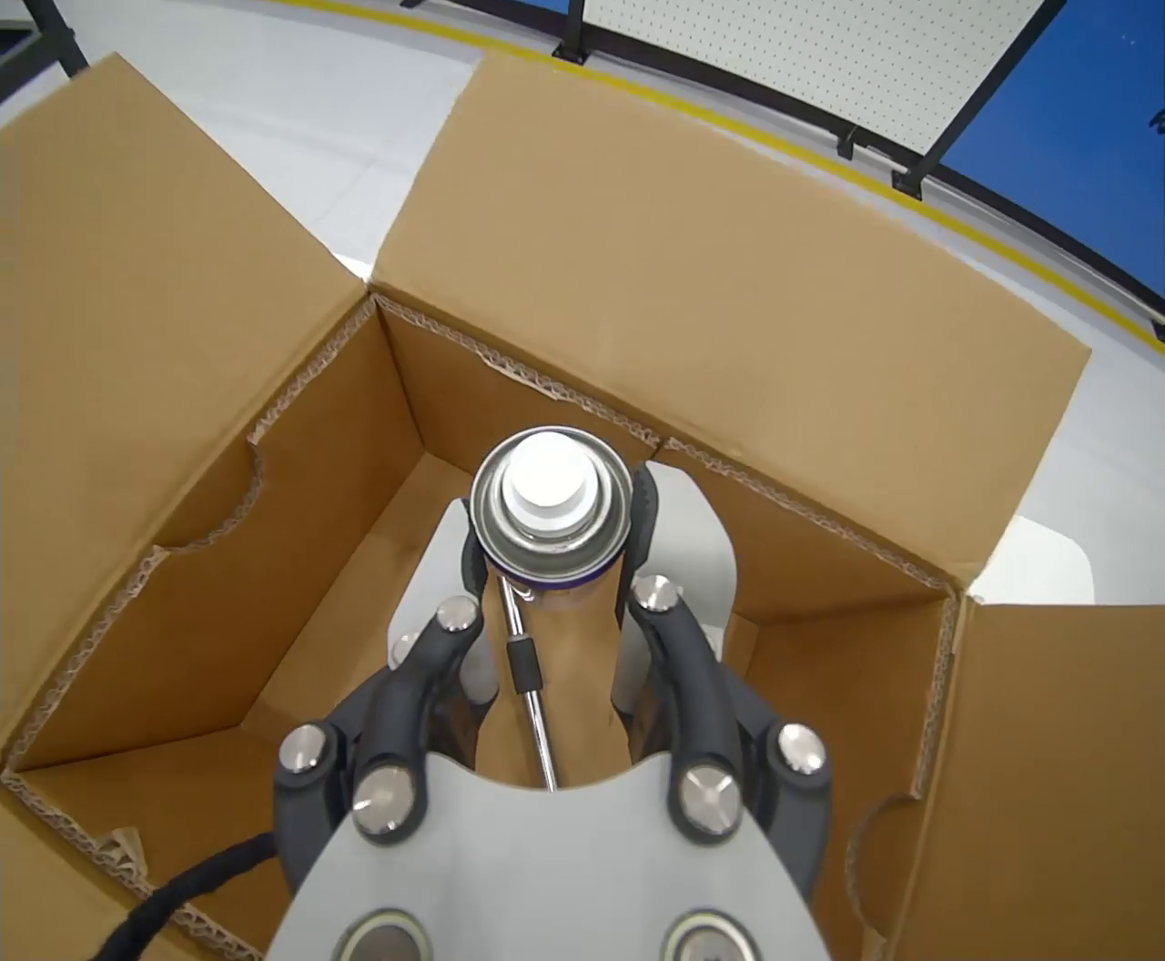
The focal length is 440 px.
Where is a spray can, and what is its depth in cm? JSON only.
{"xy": [552, 491], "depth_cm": 10.4}
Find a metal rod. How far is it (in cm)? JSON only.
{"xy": [511, 605], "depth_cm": 30.0}
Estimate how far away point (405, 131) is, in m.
1.426
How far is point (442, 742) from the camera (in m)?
0.075
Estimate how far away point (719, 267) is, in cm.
19.1
